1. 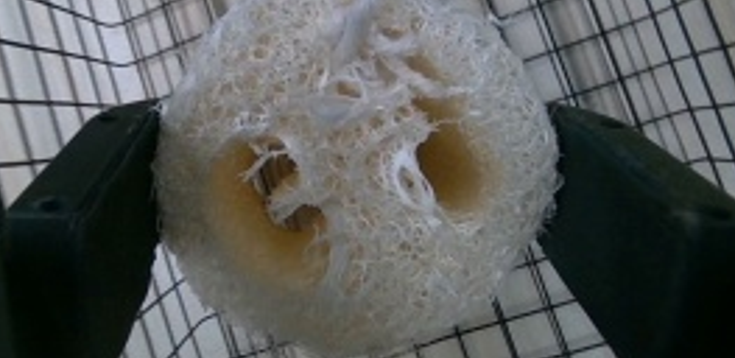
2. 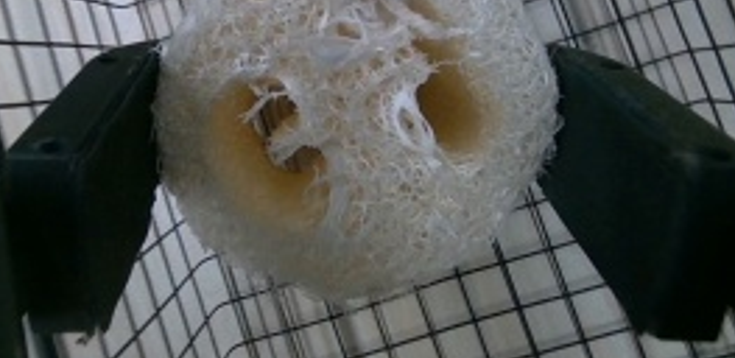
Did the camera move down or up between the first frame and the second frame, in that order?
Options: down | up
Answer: down
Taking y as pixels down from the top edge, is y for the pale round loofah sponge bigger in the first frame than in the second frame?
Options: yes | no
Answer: yes
